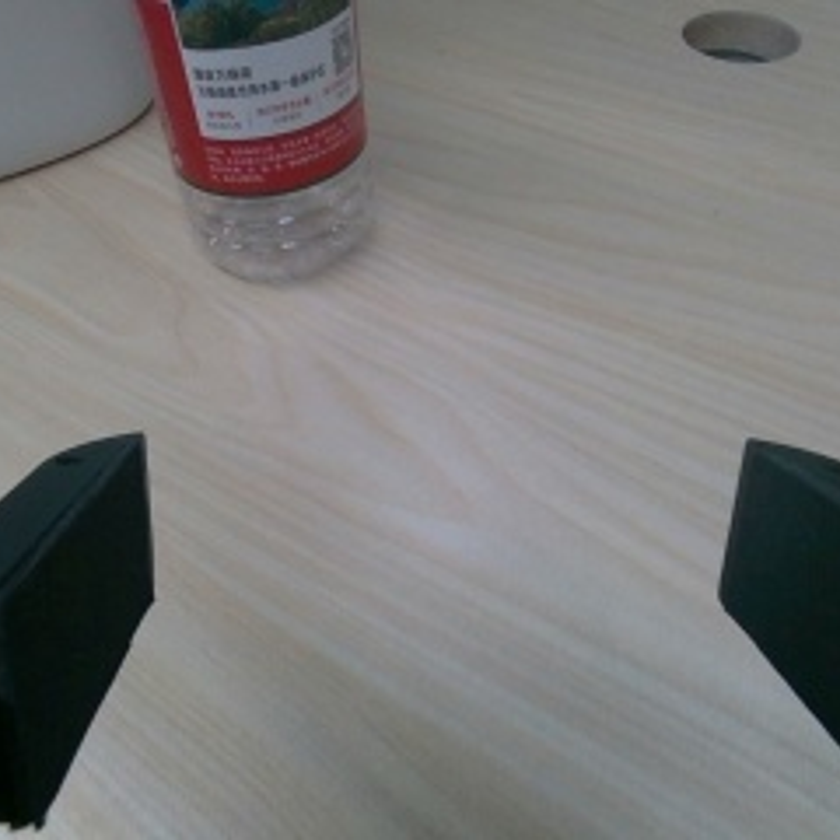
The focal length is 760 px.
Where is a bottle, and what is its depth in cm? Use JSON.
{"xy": [253, 57], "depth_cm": 19.2}
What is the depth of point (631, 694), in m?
0.168
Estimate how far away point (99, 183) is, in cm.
29.6
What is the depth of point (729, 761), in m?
0.159
